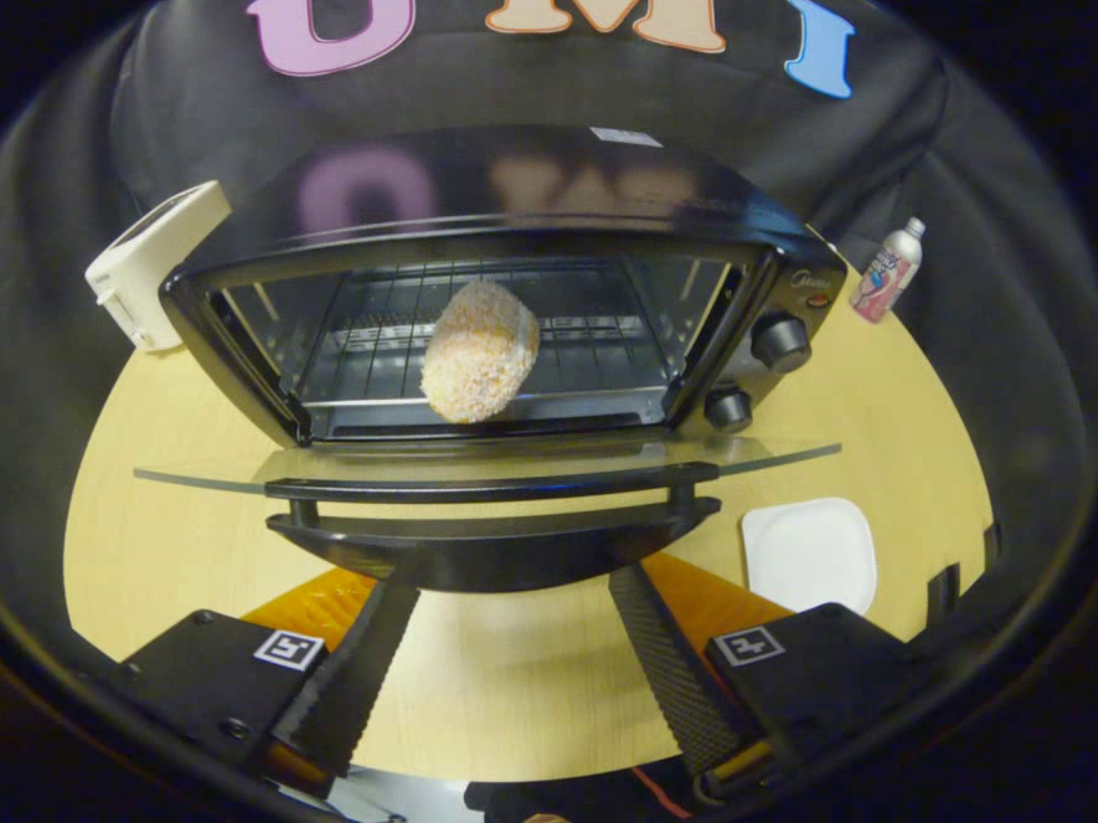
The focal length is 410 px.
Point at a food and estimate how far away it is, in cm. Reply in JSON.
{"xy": [480, 351], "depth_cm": 19.8}
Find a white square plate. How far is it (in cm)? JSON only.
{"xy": [810, 553], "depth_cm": 22.7}
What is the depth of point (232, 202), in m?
0.529
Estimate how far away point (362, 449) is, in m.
0.260
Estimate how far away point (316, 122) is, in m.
0.432
